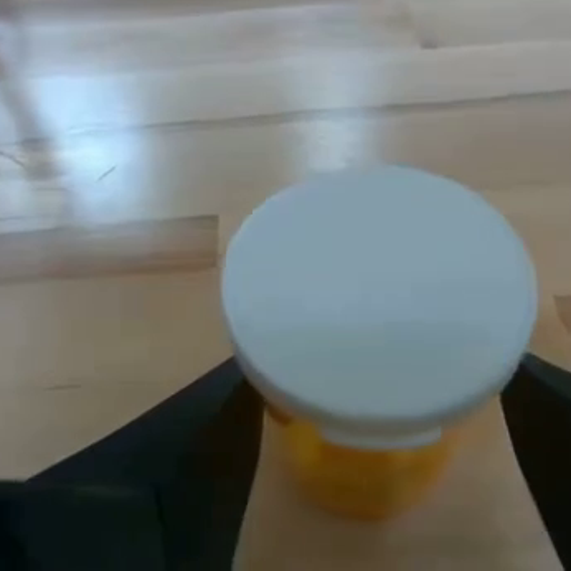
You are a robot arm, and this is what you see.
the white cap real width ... 4 cm
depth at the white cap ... 7 cm
